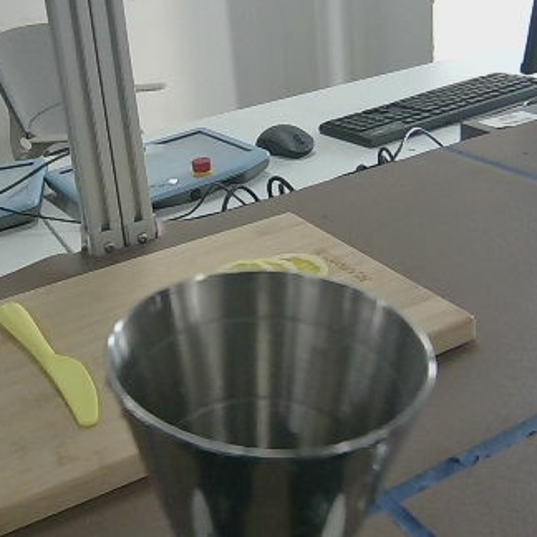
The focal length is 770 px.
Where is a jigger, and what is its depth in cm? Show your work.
Position in the image: (251, 486)
Edges: (130, 424), (408, 424)
Span in the image = 408 - 130 = 278 px
Physical span: about 6.2 cm
Distance = focal length * physical span / span in the image = 770 * 6.2 / 278 = 17.2 cm
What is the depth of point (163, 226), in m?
0.735
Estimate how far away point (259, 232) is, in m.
0.680
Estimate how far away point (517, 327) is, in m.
0.525
